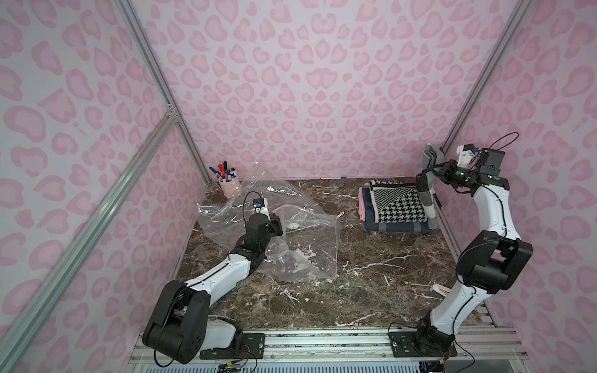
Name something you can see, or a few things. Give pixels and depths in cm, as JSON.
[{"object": "pink fluffy blanket", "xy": [361, 209], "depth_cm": 107.1}, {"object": "dark blue striped blanket", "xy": [370, 216], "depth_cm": 102.3}, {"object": "aluminium front rail", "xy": [481, 348], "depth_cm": 74.4}, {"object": "pink pen holder cup", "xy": [233, 189], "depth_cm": 110.2}]
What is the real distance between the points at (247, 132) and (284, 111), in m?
0.203
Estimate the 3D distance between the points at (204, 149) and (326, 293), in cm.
86.0
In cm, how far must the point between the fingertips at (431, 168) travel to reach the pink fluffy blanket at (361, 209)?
33.5
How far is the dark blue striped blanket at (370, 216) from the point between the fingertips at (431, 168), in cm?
31.0
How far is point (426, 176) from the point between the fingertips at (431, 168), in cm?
7.8
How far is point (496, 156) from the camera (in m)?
0.663
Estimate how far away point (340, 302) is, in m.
0.841
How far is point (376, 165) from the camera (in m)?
1.220
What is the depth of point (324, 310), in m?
0.823
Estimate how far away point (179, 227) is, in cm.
103.3
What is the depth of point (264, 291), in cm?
86.7
